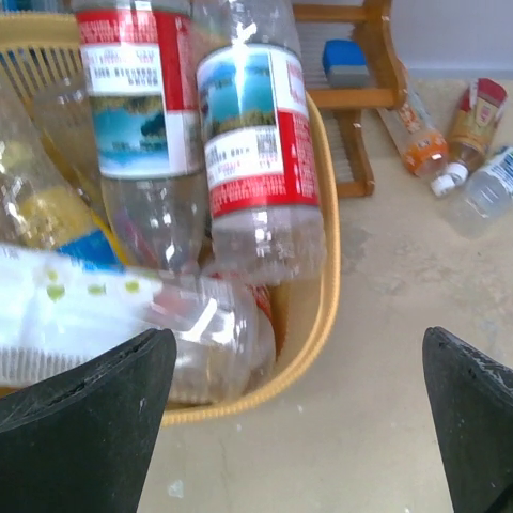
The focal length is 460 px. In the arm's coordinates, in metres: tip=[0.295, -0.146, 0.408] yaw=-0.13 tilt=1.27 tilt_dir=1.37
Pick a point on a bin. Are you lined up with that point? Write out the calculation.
Bin: pixel (32, 37)
Going straight down, the gripper lands at: (254, 386)
Offset right in the picture ≈ -0.151 m
Offset up in the picture ≈ 0.199 m
Picture right, in the arm's axes = (cos(yaw), sin(yaw)) = (cos(-0.13), sin(-0.13)) = (0.992, -0.130)
Picture up, in the arm's axes = (-sin(yaw), cos(yaw)) = (0.130, 0.992)
Move = offset right × picture right + offset up × picture up = -0.151 × (0.992, -0.130) + 0.199 × (0.130, 0.992) = (-0.124, 0.217) m
Goal = tip + move = (0.295, -0.146) + (-0.124, 0.217) = (0.171, 0.071) m
Length of the move = √((-0.124)² + 0.217²) = 0.250 m
Lined up (within 0.02 m)? 0.250 ≥ 0.02, so no
